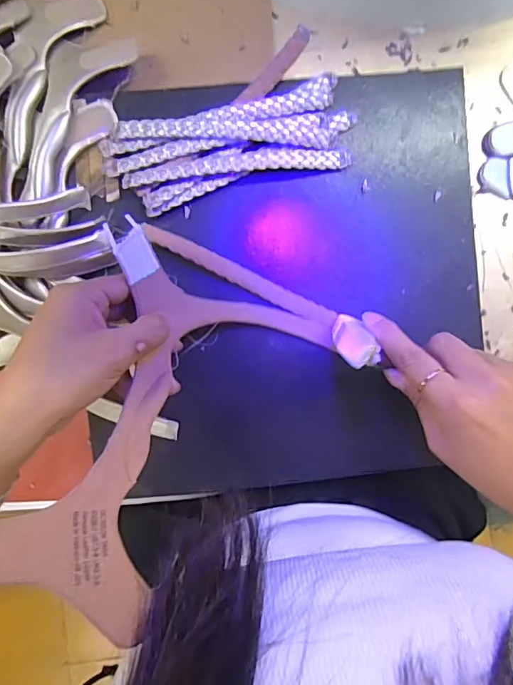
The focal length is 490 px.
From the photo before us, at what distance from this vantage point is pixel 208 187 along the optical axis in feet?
1.173

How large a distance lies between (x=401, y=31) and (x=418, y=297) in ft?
0.708

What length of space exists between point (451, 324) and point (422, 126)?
5.96 inches

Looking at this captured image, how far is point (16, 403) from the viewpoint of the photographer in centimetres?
25.0

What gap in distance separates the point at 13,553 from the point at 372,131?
1.148ft

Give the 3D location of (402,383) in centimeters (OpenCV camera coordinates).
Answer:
(9.4, 2.6, 31.4)

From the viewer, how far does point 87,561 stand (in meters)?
0.225

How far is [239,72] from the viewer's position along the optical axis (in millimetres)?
384

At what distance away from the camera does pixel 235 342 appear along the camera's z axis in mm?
369

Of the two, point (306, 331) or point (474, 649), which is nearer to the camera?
point (474, 649)

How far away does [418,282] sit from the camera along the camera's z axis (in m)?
0.367

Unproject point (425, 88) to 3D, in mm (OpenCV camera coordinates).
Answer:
(128, -193, 365)

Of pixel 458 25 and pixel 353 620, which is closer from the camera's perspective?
pixel 353 620

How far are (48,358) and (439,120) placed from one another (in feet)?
1.059

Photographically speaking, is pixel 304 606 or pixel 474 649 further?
pixel 304 606

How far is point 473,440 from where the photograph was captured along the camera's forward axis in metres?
0.285

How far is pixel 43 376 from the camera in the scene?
0.255 metres

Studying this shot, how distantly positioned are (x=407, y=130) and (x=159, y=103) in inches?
7.43

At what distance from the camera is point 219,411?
37.7 cm

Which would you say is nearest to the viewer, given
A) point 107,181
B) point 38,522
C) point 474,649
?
point 474,649

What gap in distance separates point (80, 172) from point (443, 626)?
360 millimetres

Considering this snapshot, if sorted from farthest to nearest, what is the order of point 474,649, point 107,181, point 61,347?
point 107,181 > point 61,347 > point 474,649

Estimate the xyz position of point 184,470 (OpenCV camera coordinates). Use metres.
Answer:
(-0.056, 0.098, 0.379)
